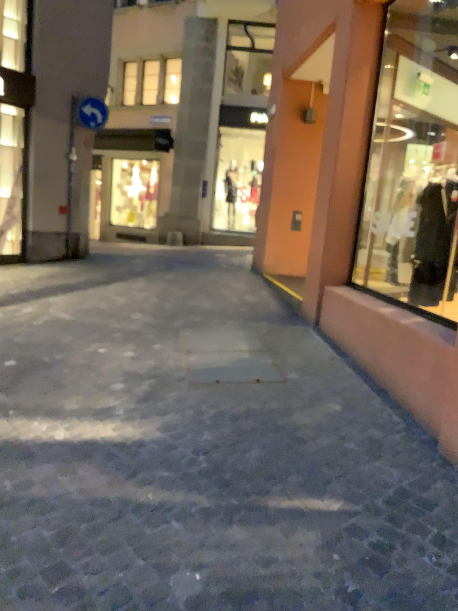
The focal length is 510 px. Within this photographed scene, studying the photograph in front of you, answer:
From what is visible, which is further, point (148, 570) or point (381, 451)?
point (381, 451)

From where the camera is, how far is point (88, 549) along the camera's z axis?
191 centimetres

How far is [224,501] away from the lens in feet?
7.36

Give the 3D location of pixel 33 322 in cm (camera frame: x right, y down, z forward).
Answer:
(-189, 23, 499)

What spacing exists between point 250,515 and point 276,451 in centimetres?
58

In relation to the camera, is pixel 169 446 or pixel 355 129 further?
pixel 355 129

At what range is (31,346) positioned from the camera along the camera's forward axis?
431cm

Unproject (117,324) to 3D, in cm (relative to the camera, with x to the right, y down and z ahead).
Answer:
(-107, 25, 496)

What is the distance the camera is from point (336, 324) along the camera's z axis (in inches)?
180

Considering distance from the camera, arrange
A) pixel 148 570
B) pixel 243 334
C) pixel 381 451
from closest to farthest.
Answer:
pixel 148 570
pixel 381 451
pixel 243 334

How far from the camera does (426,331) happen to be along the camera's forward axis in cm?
328

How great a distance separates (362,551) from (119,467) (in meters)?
1.17

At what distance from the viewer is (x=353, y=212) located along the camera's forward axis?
16.3 ft

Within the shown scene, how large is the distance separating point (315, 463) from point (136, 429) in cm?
100

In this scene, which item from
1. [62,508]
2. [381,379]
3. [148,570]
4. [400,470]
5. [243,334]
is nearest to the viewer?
[148,570]

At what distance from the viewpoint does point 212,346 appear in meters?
4.40

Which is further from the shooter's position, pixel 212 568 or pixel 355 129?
pixel 355 129

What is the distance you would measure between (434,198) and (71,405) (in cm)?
323

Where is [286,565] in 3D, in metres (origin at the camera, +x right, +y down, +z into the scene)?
(0.21, 0.97, 1.86)

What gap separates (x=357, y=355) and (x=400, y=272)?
860 millimetres

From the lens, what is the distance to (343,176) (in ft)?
16.1

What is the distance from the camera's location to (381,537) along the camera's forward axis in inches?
81.1

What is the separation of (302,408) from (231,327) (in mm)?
1787
